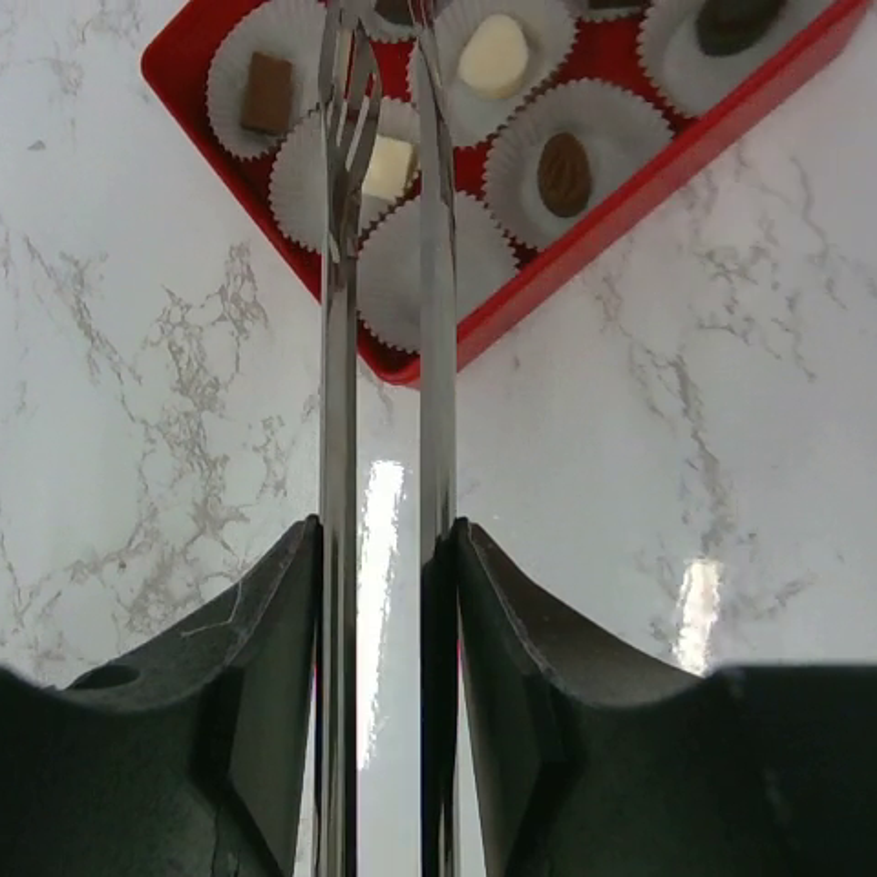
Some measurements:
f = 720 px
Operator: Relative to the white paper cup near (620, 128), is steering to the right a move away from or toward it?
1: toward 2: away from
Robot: 1
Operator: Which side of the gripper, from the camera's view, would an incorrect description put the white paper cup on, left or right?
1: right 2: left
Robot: 2
